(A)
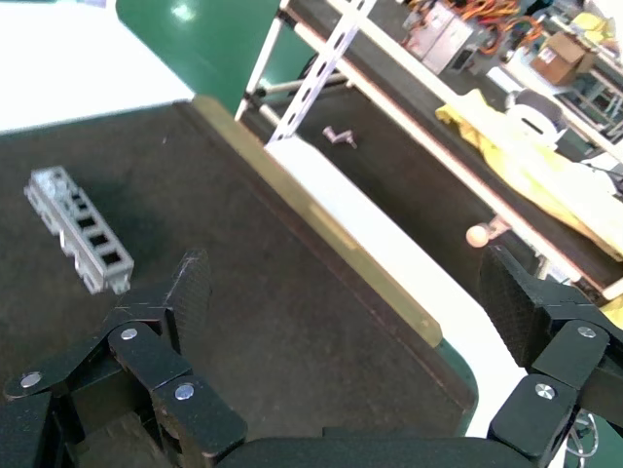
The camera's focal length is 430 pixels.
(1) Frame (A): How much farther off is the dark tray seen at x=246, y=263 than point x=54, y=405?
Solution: 34.4 cm
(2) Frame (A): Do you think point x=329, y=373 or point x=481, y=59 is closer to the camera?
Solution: point x=329, y=373
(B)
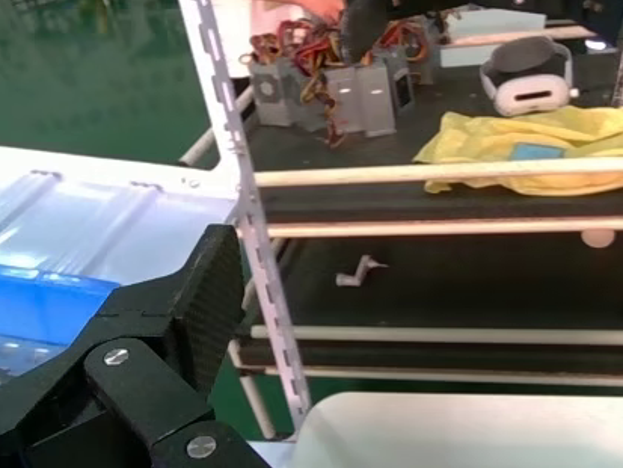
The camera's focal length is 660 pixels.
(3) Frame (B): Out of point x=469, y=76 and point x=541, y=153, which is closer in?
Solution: point x=541, y=153
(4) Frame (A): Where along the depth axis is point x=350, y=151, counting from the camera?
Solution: 148.0 cm
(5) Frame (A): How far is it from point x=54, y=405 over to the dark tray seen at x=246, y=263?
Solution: 34.4 cm
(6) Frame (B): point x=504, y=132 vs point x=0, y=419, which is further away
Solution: point x=504, y=132
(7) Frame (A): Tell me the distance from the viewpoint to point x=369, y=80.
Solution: 105.0 cm
